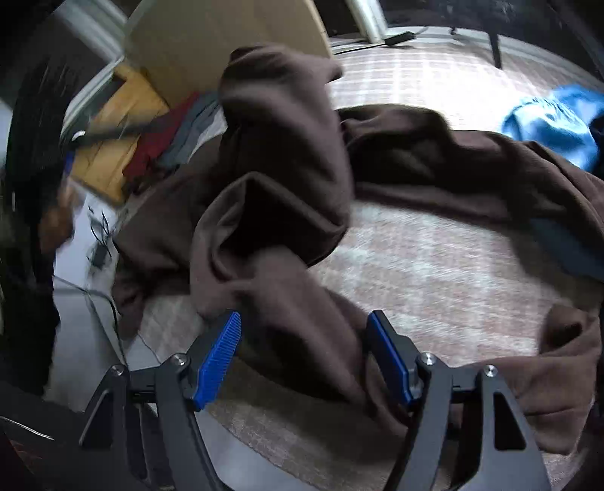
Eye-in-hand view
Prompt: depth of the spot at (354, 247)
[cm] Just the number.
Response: 19

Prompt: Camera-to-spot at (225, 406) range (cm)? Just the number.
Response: 18

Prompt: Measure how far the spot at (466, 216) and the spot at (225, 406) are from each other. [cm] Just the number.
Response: 27

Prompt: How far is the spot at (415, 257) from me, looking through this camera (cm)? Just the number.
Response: 16

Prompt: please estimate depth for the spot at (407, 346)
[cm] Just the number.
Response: 8

